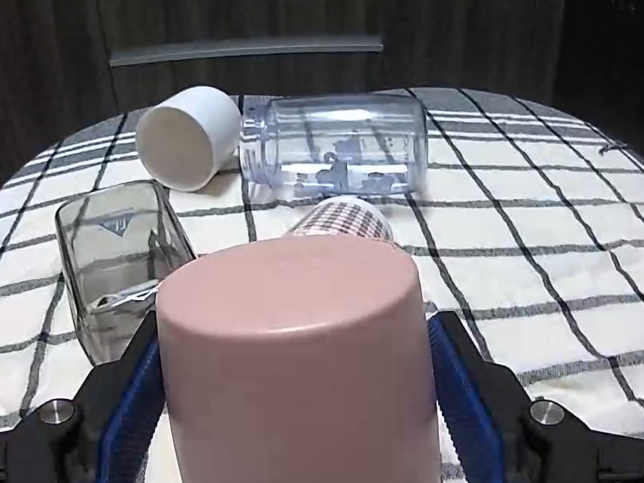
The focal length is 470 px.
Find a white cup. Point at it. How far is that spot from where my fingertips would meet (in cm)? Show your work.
Where the fingertips would meet: pixel (300, 322), depth ≈ 13.1 cm
White cup: pixel (183, 137), depth ≈ 32.3 cm
Ahead = object depth − fingertip depth = 32.3 − 13.1 = 19.2 cm
Right of the fingertips ≈ -8.2 cm
Down from the fingertips ≈ -7.8 cm
Straight-line distance = √(ahead² + right² + down²) = √(19.2² + (-8.2)² + (-7.8)²) = 22.3 cm
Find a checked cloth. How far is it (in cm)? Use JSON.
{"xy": [578, 273], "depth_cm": 25.3}
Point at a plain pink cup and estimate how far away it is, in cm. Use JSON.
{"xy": [295, 352], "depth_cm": 7.8}
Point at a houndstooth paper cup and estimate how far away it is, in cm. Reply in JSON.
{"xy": [346, 214], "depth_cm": 22.3}
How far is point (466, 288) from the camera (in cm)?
25.3
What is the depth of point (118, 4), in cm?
88.3
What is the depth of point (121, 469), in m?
0.07
